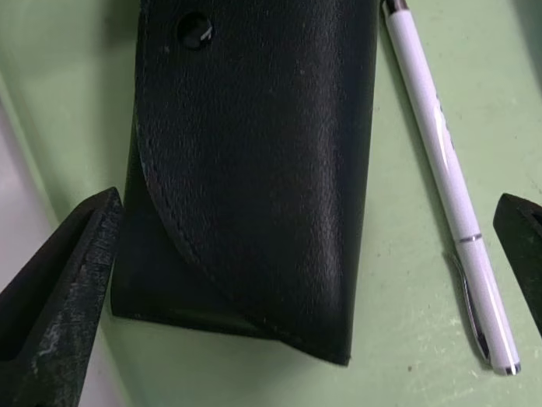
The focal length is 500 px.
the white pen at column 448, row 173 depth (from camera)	17.6 cm.
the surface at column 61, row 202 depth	16.4 cm.
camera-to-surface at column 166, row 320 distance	15.4 cm.
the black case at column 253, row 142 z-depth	13.6 cm.
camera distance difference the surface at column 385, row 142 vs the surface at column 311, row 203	4.5 cm.
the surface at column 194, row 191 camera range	13.6 cm.
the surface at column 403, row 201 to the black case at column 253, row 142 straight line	6.8 cm.
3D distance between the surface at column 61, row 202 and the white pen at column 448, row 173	13.2 cm.
